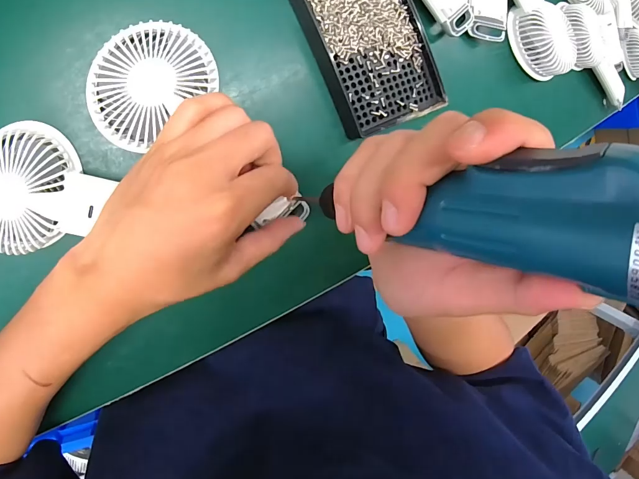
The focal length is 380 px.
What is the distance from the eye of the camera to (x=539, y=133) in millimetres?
115

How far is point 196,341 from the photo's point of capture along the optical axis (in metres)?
0.287

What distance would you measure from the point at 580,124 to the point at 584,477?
1.283 feet

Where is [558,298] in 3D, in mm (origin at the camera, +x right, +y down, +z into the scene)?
(82, 19, 110)

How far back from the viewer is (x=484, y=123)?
109 mm

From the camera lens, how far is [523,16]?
297 millimetres

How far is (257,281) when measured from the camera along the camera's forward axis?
30.0 centimetres

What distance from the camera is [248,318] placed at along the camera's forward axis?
0.303 m

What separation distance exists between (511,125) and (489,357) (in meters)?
0.259

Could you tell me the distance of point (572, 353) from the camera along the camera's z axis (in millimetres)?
903

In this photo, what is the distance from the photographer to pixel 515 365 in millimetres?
300

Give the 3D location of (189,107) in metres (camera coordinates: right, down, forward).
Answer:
(-0.072, -0.075, 0.195)

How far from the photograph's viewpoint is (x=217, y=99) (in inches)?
7.94

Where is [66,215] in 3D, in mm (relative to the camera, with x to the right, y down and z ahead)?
(-156, -16, 199)
